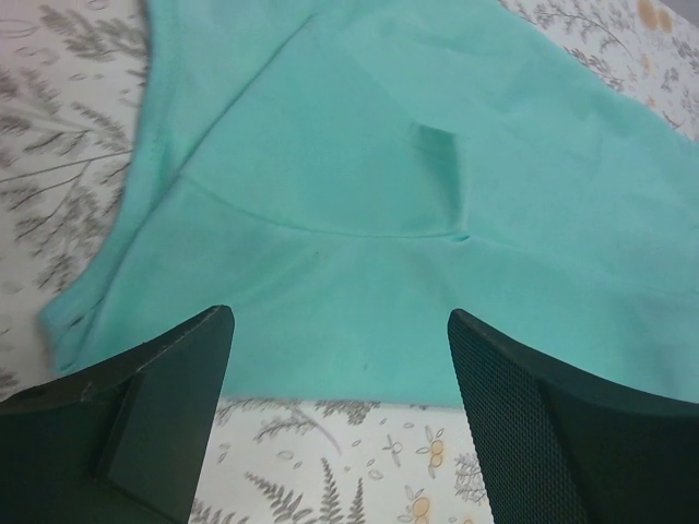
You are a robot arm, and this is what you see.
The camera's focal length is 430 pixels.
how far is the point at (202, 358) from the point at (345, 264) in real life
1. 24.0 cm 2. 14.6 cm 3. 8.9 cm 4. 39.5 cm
2.
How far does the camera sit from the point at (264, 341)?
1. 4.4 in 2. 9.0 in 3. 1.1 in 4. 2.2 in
2.
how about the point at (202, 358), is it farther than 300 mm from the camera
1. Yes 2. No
2.
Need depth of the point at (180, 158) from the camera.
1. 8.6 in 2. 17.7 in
1.
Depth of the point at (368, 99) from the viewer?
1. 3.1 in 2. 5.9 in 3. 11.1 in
3.
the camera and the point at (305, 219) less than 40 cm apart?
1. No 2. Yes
2.
